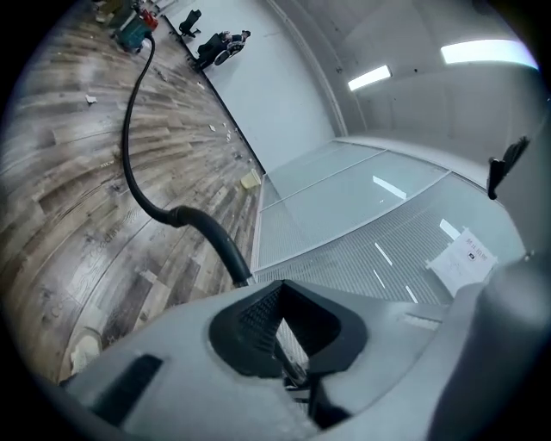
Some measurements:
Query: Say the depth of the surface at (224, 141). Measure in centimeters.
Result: Approximately 193 cm
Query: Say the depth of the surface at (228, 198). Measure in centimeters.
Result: Approximately 138 cm
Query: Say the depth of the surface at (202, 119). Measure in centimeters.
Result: Approximately 145 cm
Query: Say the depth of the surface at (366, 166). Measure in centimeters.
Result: Approximately 149 cm
